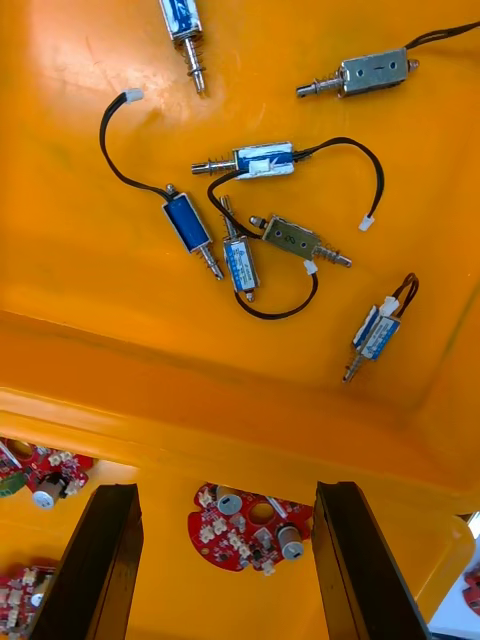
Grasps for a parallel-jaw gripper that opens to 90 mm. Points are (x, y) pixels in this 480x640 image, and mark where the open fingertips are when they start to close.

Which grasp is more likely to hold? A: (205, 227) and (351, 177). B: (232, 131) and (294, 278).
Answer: B

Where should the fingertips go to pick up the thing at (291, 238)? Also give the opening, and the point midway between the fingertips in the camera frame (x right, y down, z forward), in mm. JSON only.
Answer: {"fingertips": [[276, 118], [303, 275]], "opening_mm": 84, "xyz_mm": [33, -59, 212]}

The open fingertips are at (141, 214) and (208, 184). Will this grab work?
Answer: No

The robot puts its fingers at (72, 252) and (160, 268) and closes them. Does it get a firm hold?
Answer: No

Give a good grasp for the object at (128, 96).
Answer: [[93, 150], [173, 118]]

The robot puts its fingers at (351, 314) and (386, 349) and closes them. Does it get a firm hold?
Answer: Yes

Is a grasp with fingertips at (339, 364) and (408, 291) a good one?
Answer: No

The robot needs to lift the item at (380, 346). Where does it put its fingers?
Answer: [[345, 317], [393, 350]]

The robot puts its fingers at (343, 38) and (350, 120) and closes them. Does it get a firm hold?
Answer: Yes

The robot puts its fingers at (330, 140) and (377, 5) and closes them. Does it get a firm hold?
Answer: No

